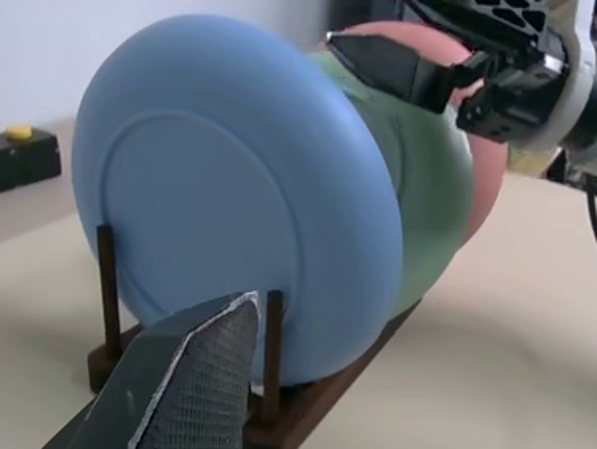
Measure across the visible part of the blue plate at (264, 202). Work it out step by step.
Real size ≈ 15.3 cm
Endpoints: (77, 125), (402, 259)
Apparent size = √((402 - 77)² + (259 - 125)²) = 352 px
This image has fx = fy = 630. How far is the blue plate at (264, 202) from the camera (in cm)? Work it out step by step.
Depth = focal length × real size / apparent size = 630 × 15.3 / 352 = 27.4 cm
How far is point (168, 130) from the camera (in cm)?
25.4
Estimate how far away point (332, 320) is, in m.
0.271
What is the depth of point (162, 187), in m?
0.269
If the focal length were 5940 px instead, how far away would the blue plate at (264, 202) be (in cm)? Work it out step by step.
Depth = focal length × real size / apparent size = 5940 × 15.3 / 352 = 258.2 cm
